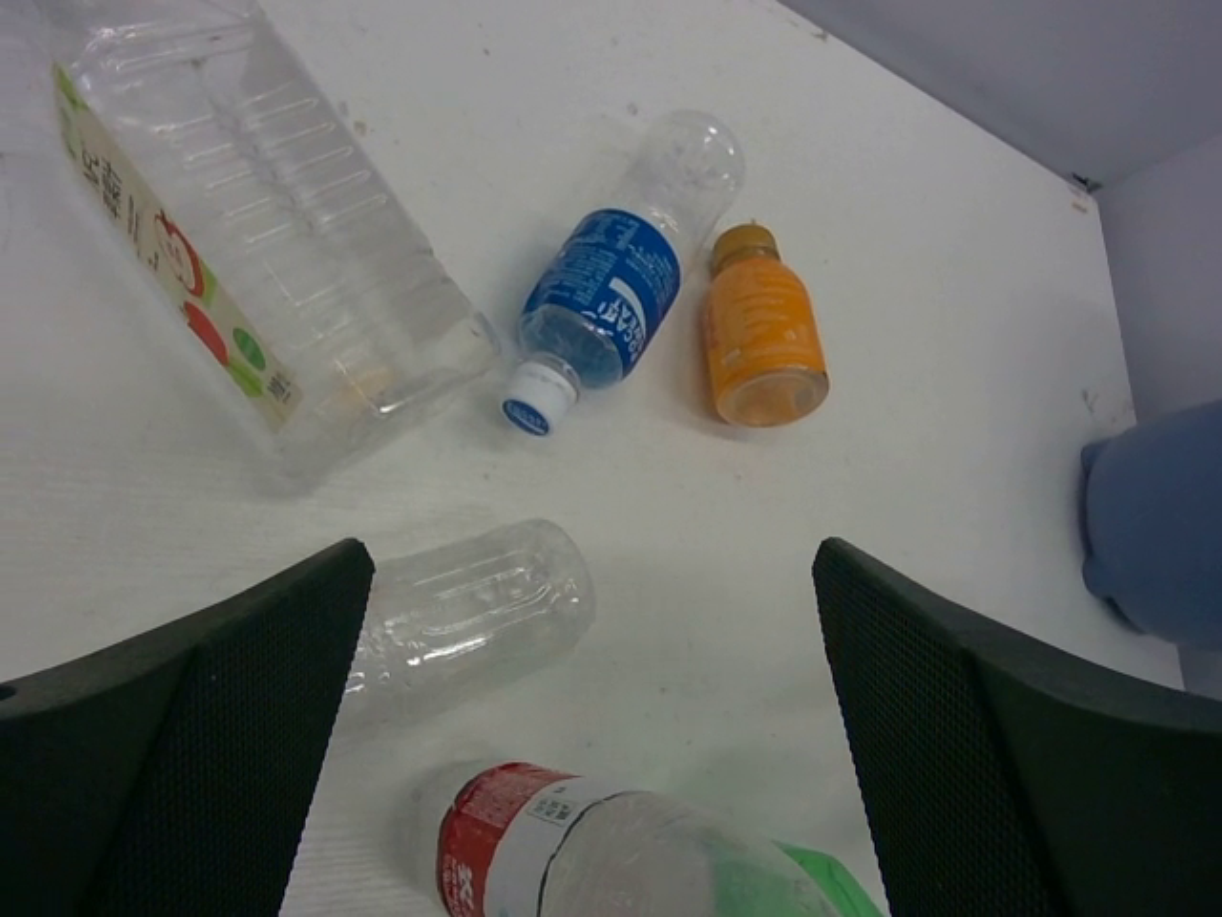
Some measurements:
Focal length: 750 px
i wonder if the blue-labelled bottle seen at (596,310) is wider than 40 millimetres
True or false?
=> true
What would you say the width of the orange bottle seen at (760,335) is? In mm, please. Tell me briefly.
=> 61 millimetres
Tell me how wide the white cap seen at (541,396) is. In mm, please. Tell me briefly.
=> 29 millimetres or so.
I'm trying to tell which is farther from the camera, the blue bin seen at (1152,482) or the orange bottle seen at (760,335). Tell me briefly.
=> The blue bin, it's more distant.
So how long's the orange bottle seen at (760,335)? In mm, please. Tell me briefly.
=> It's 124 millimetres long.
